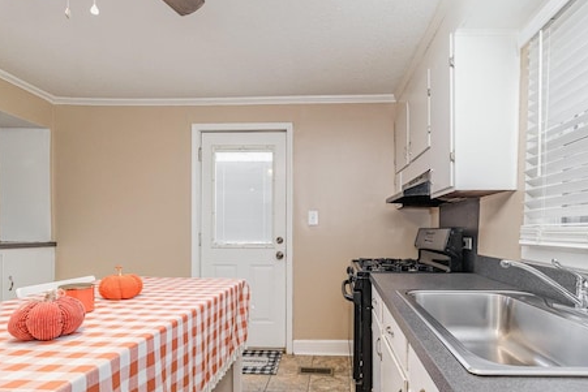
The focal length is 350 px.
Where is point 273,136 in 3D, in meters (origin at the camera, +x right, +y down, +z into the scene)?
(-0.18, -0.56, 3.43)

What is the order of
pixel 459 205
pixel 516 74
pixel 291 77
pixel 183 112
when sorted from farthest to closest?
pixel 183 112 → pixel 291 77 → pixel 459 205 → pixel 516 74

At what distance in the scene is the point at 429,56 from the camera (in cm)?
216

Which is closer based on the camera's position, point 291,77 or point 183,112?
point 291,77

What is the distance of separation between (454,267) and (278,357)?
6.00ft

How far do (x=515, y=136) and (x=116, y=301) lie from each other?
195 cm

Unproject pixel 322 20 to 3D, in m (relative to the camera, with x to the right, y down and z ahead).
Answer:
(0.18, -1.04, 2.18)

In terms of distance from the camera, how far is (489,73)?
1.70 meters

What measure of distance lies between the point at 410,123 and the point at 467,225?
0.88 meters

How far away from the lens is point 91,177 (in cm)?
361

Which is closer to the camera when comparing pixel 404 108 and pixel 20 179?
pixel 404 108

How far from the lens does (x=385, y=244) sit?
3180 millimetres

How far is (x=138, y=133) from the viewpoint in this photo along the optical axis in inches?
141

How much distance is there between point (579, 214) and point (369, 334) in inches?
50.6

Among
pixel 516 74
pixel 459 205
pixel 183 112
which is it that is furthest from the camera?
pixel 183 112

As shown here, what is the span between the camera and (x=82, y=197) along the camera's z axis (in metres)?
3.62

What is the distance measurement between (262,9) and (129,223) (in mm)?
2428

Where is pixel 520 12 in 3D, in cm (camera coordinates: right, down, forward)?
(101, -81, 155)

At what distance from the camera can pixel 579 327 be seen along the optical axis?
98 cm

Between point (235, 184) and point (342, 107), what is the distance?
1258mm

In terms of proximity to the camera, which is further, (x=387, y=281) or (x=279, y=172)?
(x=279, y=172)

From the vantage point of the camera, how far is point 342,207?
327 centimetres

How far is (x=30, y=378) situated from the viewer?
73cm
